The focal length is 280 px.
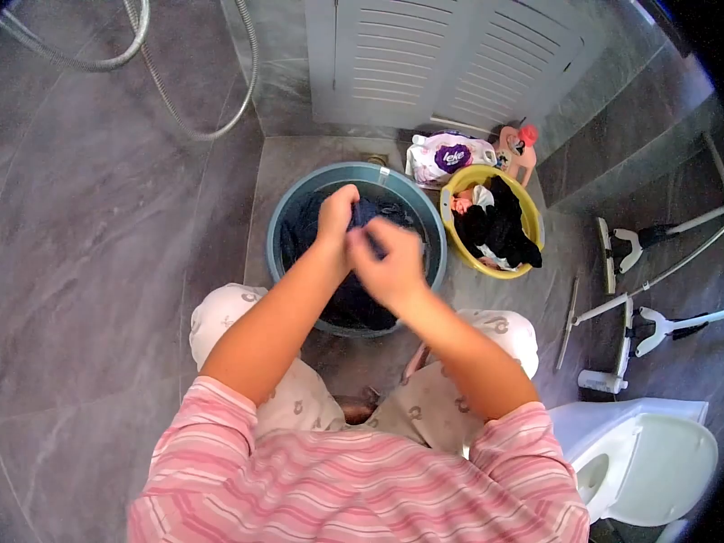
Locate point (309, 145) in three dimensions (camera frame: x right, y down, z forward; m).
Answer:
(-0.174, -0.448, 0.904)

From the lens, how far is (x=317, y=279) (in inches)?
12.54

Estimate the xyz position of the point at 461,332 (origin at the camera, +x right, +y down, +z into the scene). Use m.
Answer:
(0.119, 0.071, 0.311)

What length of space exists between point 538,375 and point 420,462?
0.90m

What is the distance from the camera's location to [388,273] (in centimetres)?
29.0

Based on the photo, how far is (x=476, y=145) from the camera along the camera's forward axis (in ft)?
2.45

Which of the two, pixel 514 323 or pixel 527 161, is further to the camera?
pixel 527 161

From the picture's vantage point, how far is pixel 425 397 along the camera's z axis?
1.461 feet

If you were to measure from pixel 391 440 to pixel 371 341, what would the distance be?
468 mm

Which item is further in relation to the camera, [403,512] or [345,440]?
[345,440]

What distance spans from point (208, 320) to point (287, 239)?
414mm

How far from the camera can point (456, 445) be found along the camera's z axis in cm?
37.5

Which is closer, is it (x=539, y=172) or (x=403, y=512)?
(x=403, y=512)

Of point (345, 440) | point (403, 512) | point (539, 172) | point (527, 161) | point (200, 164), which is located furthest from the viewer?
point (539, 172)

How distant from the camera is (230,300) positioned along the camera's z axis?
1.148 feet

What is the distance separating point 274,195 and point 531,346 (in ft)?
2.74

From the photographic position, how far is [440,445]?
38.5 cm

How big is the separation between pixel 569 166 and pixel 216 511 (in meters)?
1.60

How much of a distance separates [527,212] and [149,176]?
101.7 cm

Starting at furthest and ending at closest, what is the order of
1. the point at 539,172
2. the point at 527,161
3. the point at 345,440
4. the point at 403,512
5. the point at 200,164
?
the point at 539,172, the point at 527,161, the point at 200,164, the point at 345,440, the point at 403,512

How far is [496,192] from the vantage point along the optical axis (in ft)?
2.69

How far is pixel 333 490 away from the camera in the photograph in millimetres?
253

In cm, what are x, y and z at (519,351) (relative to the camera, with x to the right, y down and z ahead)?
(23.8, 11.5, 35.8)
